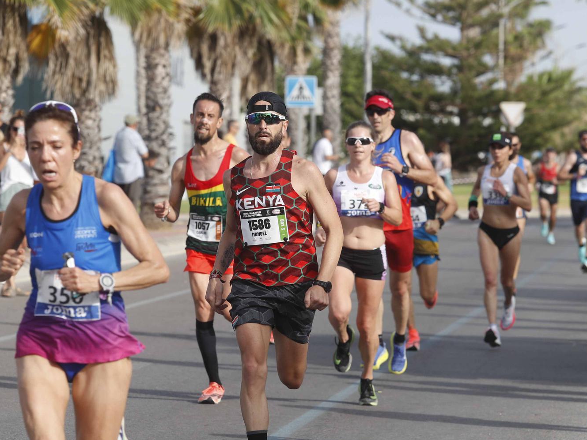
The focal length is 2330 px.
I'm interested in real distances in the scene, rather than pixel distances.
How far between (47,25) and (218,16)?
10468mm

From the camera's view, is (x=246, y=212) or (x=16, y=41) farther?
(x=16, y=41)

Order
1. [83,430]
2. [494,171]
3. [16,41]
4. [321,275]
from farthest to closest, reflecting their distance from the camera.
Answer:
[16,41]
[494,171]
[321,275]
[83,430]

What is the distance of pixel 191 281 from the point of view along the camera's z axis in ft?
53.4

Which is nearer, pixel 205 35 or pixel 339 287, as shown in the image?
pixel 339 287

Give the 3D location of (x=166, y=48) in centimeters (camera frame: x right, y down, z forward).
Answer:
(-259, -350, 4764)

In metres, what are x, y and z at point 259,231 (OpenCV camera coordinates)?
(-0.17, 0.06, 12.13)

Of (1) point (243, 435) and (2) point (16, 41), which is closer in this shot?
(1) point (243, 435)

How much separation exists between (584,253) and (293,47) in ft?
83.6

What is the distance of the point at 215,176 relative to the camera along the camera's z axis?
633 inches

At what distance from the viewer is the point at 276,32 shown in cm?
5549

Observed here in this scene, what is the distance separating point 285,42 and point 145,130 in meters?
4.21

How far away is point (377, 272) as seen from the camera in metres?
16.7

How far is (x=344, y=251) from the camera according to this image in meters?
16.9

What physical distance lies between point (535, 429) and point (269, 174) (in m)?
3.40

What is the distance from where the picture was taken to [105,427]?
8.96 meters

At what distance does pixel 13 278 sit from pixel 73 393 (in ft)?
64.7

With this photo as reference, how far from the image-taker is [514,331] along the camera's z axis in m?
24.0

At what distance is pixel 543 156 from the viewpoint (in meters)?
55.5

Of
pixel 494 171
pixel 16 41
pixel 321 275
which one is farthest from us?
pixel 16 41

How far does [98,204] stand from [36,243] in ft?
0.96

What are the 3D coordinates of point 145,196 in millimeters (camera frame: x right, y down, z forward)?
(-3128, -493, 49078)

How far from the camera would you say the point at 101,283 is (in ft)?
28.9
